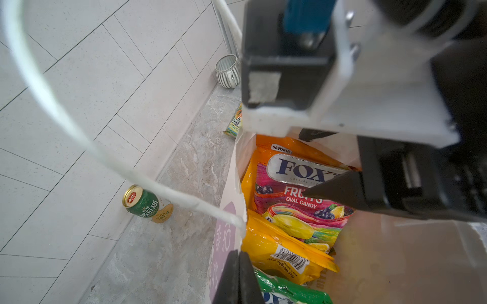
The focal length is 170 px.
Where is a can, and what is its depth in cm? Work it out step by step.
Position in the image: (139, 202)
Edge pixels: (124, 194), (157, 211)
Size in pixels = sqrt((157 - 124)^2 + (211 - 194)^2) = 37 px
Real size ≈ 8.3 cm
Distance = focal length * real size / size in pixels = 170 * 8.3 / 37 = 38.1 cm
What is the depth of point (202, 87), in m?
0.678
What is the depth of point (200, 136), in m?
0.587
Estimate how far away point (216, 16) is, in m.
0.663
